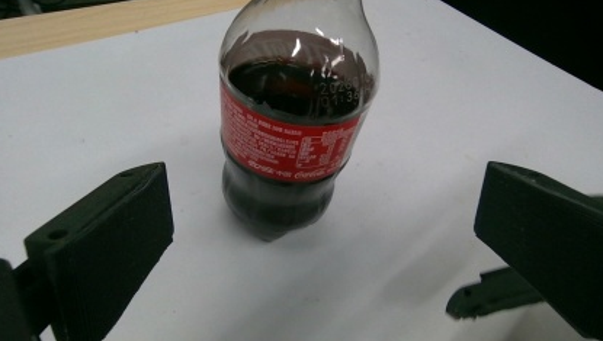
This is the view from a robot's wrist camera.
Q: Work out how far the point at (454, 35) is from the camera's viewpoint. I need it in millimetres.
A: 381 mm
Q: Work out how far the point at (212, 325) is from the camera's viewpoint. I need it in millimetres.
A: 147 mm
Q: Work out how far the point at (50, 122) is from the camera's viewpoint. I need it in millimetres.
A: 201 mm
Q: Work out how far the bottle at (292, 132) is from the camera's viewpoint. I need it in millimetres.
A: 109 mm
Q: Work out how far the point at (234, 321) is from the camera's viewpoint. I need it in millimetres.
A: 150 mm
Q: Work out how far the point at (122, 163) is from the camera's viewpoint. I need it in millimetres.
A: 191 mm
